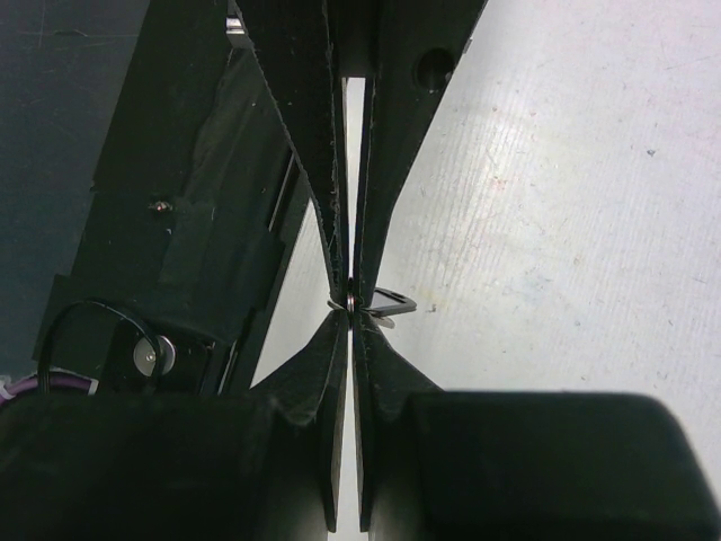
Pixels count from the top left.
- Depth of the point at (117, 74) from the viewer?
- 33 centimetres
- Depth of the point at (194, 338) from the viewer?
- 31 centimetres
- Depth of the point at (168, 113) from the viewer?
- 32 centimetres
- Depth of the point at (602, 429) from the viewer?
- 3 centimetres
